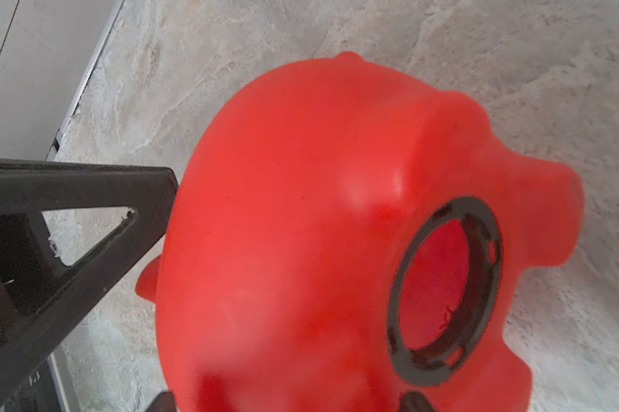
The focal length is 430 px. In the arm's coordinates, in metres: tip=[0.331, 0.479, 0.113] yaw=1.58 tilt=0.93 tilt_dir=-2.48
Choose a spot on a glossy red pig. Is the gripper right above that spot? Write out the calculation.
Glossy red pig: pixel (291, 256)
Going straight down, the gripper lands at: (288, 411)
Offset right in the picture ~ 0.014 m
Offset up in the picture ~ 0.030 m
Picture right, in the arm's axes = (cos(yaw), sin(yaw)) = (cos(1.58), sin(1.58)) = (-0.009, 1.000)
Picture up, in the arm's axes = (-sin(yaw), cos(yaw)) = (-1.000, -0.009)
Move = offset right * picture right + offset up * picture up = 0.014 * (-0.009, 1.000) + 0.030 * (-1.000, -0.009) = (-0.030, 0.014) m
Target = tip + move = (0.331, 0.479) + (-0.030, 0.014) = (0.301, 0.493) m
Length of the move = sqrt((-0.030)**2 + 0.014**2) = 0.033 m
Lined up (within 0.02 m)? 0.033 >= 0.02, so no
